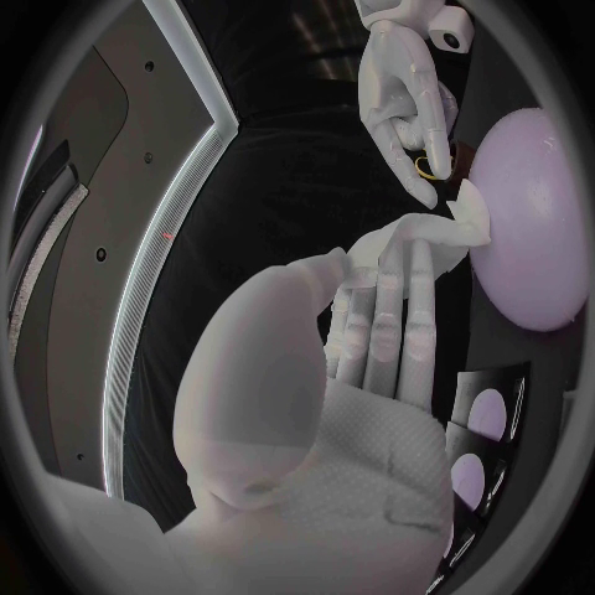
Query: I'm checking: the surface at (x=191, y=160) further than 200cm from the camera? True or false?
Result: false
Query: Which of these is closer to the viewer: the surface at (x=175, y=277) or the surface at (x=210, y=167)?
Result: the surface at (x=175, y=277)
Query: For this image, determine the depth of the surface at (x=322, y=129).
Result: 94.2cm
Query: If I'm looking through this camera, how far away is the surface at (x=243, y=233)?
Result: 87.8cm
Query: please estimate depth for the surface at (x=184, y=312)
Result: 85.6cm
